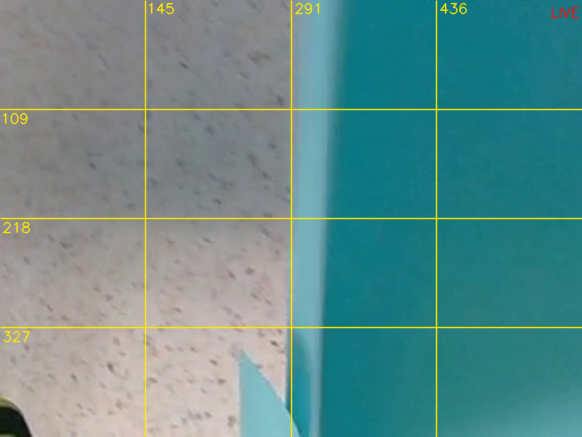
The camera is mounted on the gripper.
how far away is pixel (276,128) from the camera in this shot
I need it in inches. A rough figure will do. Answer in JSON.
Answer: {"value_in": 10}
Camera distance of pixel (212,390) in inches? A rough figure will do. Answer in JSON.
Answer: {"value_in": 11}
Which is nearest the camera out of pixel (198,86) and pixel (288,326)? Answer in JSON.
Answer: {"value": "pixel (288,326)"}
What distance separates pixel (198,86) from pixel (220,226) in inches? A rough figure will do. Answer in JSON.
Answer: {"value_in": 2}
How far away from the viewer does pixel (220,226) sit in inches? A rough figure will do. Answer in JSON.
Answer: {"value_in": 11}
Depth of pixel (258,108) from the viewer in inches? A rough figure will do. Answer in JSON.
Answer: {"value_in": 11}
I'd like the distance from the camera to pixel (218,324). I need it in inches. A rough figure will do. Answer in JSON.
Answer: {"value_in": 11}
